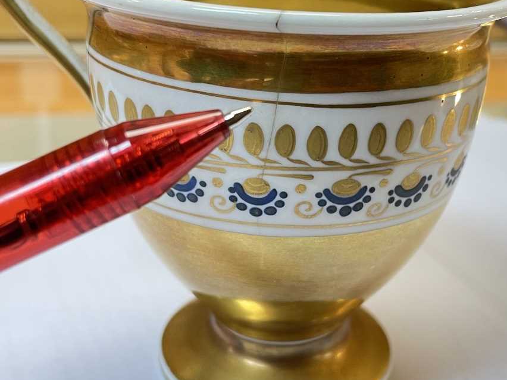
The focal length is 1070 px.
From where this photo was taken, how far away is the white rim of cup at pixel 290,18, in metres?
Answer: Its depth is about 0.167 m.
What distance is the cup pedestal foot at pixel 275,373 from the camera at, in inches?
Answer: Estimated at 8.5 in.
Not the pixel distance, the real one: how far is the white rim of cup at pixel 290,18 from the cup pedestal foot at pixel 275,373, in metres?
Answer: I get 0.082 m.
